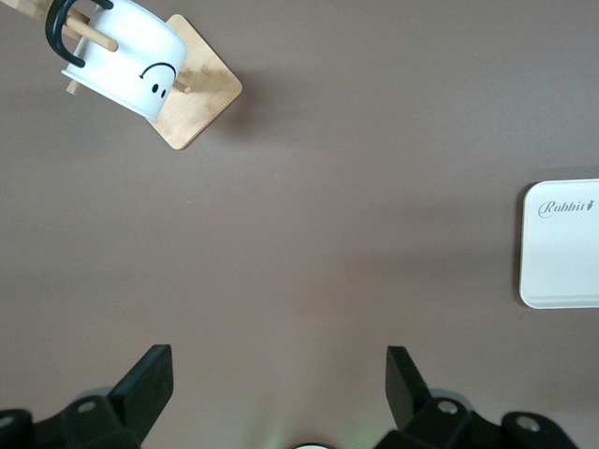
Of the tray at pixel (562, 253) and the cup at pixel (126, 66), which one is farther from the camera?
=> tray
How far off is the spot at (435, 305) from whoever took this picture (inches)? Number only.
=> 25.4
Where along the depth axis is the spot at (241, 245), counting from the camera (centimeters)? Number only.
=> 65.1
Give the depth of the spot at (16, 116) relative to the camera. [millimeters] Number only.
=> 641
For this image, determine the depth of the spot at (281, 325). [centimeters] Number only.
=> 67.0
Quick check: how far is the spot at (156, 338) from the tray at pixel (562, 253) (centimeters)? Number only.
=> 74.5
